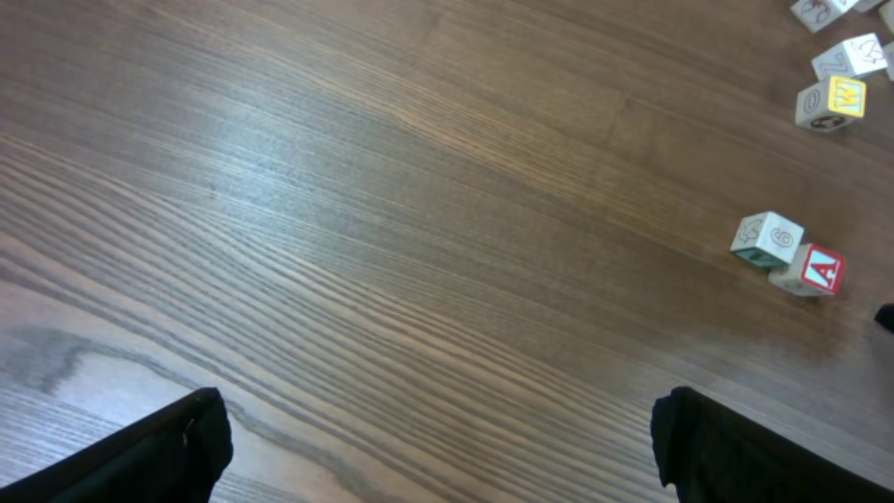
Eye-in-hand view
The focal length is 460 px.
what's the side-to-side gap from the fingers to the cube at pixel (768, 236)
Roughly is fine. Reply in plain English.
The lateral move that lines the hand up with the cube at pixel (768, 236) is 23 cm right.
How much up or down, in gripper terms, separates the jaws' aim from the yellow block at pixel (845, 88)? Roughly is fine. Reply in plain English.
The gripper's vertical error to the yellow block at pixel (845, 88), expressed in its own frame, is 3 cm up.
Must the end effector translate rightward to align with the yellow block at pixel (845, 88)? Return a boolean.
true
What advance is still needed to bring the fingertips level with the yellow block at pixel (845, 88)? Roughly is fine. Reply in plain English.
The forward distance from the fingertips along the gripper's pointing direction to the yellow block at pixel (845, 88) is 30 cm.
how much further does the gripper need to advance to be level with the cube at pixel (768, 236)
Roughly is fine. Reply in plain English.
Along the tool axis, the cube at pixel (768, 236) sits beyond the tool tip by 23 cm.
